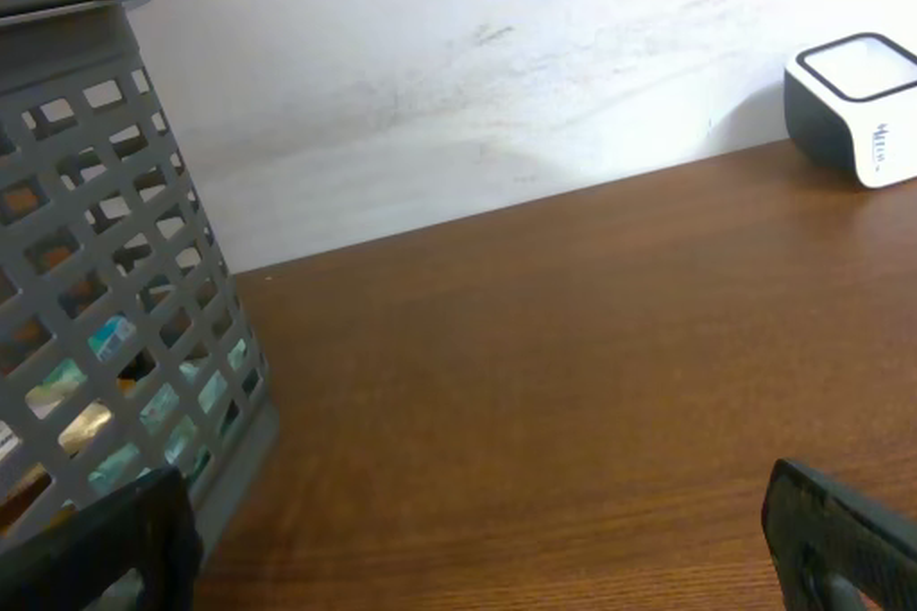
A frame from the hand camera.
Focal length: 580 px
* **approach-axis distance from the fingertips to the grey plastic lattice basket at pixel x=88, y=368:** 14.7 centimeters
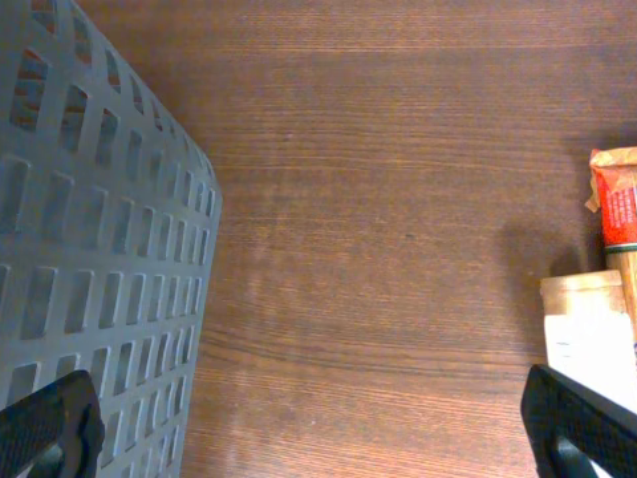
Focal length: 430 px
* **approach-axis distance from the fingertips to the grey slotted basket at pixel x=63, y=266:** 8.0 centimeters
